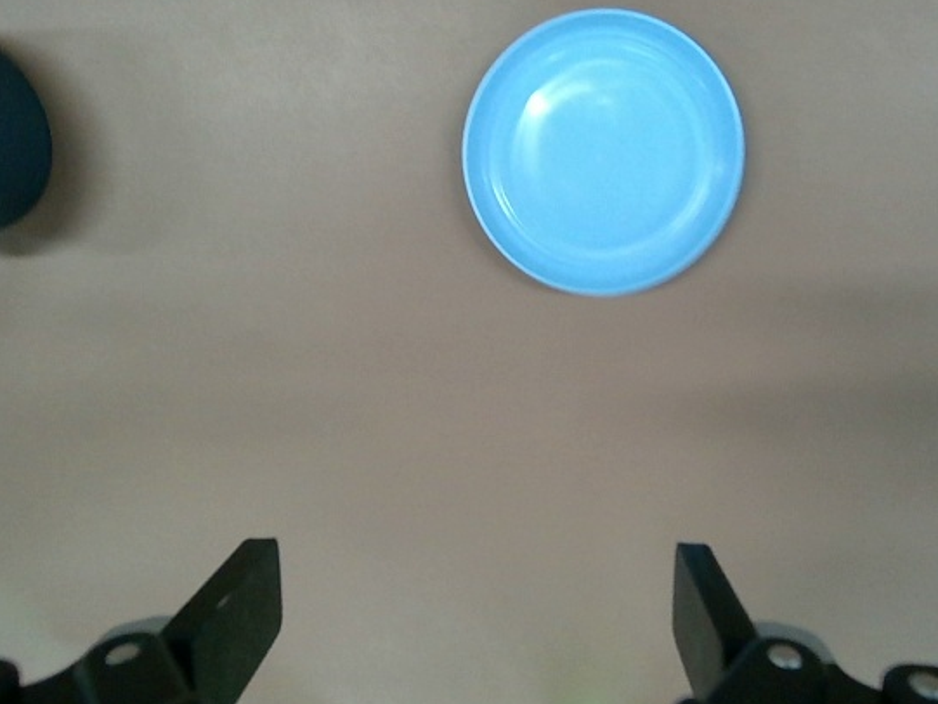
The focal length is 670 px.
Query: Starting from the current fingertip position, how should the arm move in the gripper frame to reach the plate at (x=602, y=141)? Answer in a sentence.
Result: The fingertips will meet the plate after a gripper-frame move of 6.9 centimeters to the right, 14.7 centimeters up and 35.0 centimeters forward.
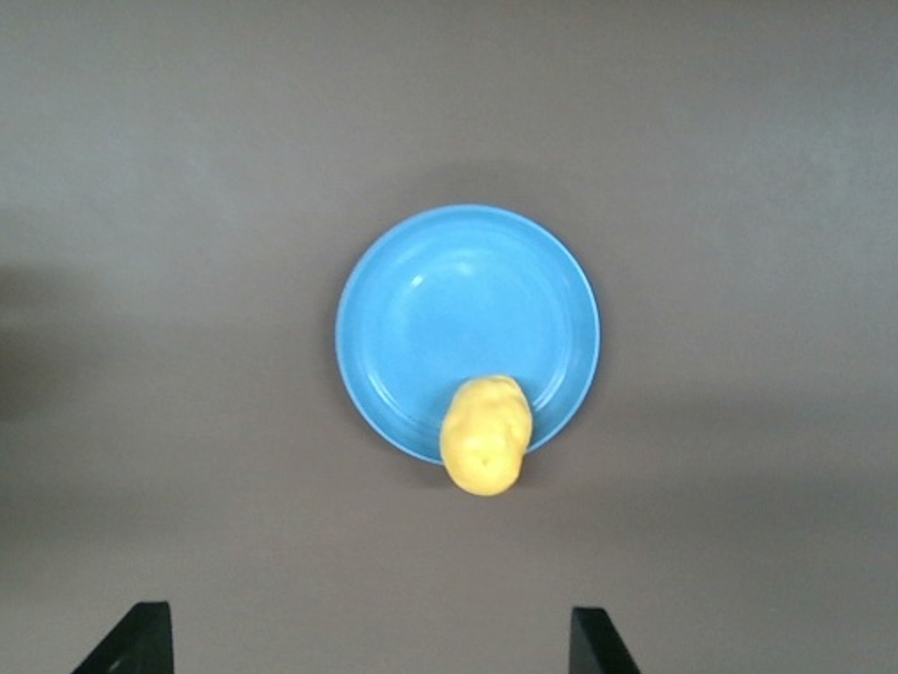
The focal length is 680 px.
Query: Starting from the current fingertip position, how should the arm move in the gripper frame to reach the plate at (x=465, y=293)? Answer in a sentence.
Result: The fingertips will meet the plate at (x=465, y=293) after a gripper-frame move of 4.9 centimeters to the right, 8.0 centimeters up and 37.9 centimeters forward.
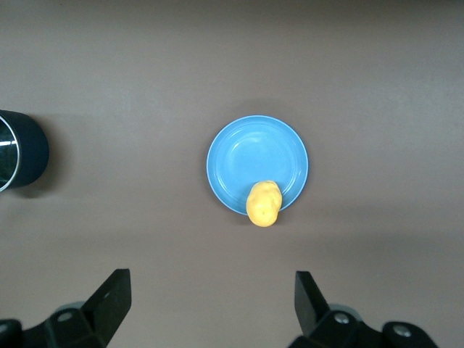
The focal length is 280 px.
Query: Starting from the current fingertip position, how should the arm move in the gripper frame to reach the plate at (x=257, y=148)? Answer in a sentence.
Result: The fingertips will meet the plate after a gripper-frame move of 6.2 centimeters to the right, 6.5 centimeters up and 41.5 centimeters forward.
